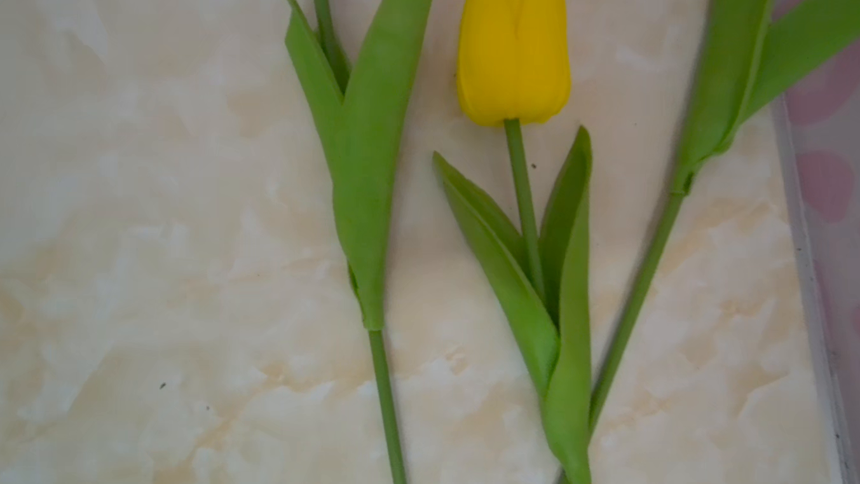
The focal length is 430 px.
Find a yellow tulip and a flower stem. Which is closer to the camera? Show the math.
Yellow tulip: pixel (513, 68), depth: about 12.0 cm
Flower stem: pixel (377, 335), depth: about 14.6 cm
Comparison: 12.0 < 14.6
Closer: yellow tulip
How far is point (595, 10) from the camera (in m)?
0.148
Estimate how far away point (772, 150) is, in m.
0.157
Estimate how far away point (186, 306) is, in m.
0.145
